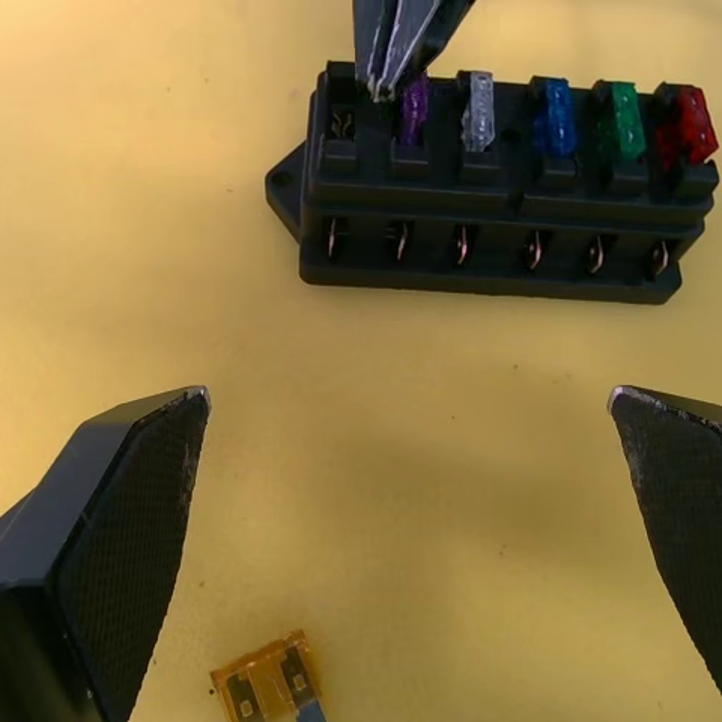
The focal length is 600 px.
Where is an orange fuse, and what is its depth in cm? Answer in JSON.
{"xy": [269, 683], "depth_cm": 10.8}
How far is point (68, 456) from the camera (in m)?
0.070
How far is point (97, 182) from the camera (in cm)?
15.7
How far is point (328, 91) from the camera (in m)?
0.131
